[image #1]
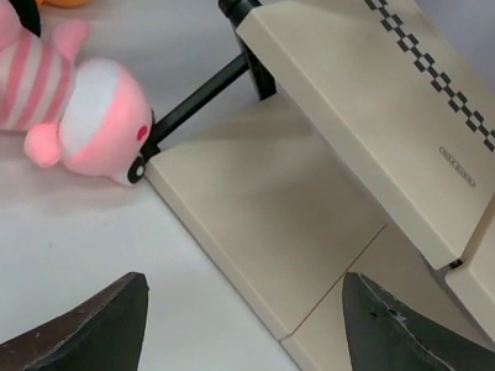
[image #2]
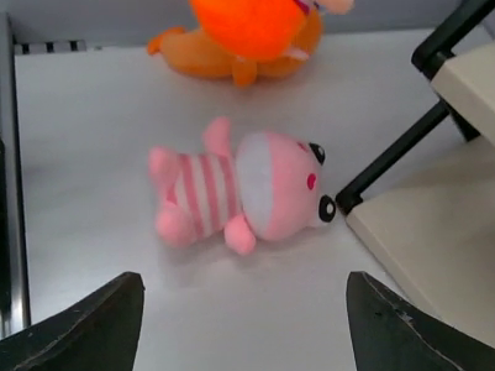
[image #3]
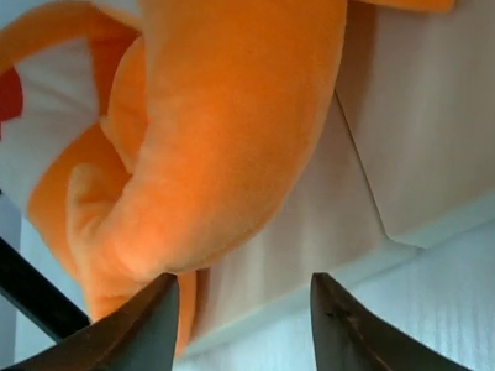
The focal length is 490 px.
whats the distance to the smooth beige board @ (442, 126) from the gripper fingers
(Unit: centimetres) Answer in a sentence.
The smooth beige board @ (442, 126) sits 8 cm from the gripper's fingertips.
